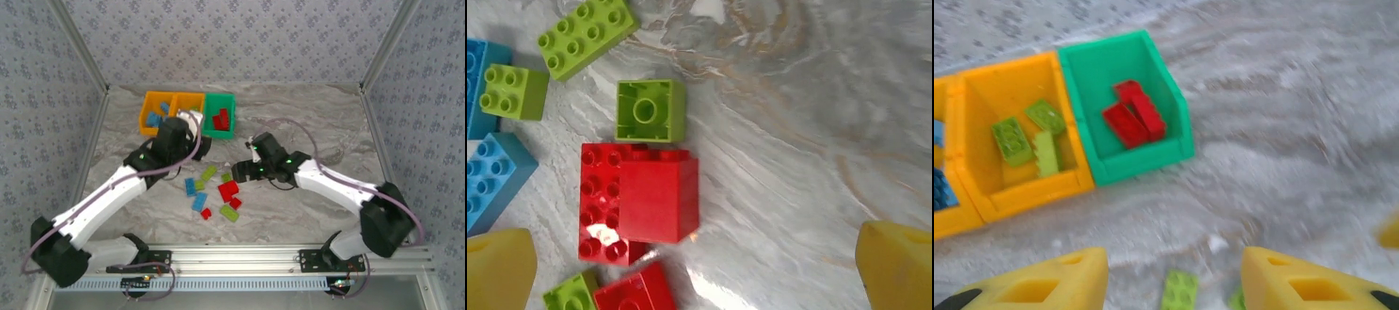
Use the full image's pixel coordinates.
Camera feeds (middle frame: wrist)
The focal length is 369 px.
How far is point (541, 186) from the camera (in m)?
0.234
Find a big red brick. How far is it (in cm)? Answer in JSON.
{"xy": [657, 202], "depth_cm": 17.4}
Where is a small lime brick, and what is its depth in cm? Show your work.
Location: (650, 110)
Edge pixels: (617, 110), (685, 110)
Apparent span = 685 - 617 = 68 px
True span ~ 3.7 cm
Depth = focal length * true span / apparent span = 369 * 3.7 / 68 = 20.1 cm
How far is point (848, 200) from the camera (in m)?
0.176
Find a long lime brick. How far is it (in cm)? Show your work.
Location: (587, 29)
Edge pixels: (545, 63), (627, 2)
Apparent span = sqrt((627 - 545)**2 + (63 - 2)**2) = 102 px
True span ~ 6.4 cm
Depth = focal length * true span / apparent span = 369 * 6.4 / 102 = 23.2 cm
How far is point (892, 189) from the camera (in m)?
0.170
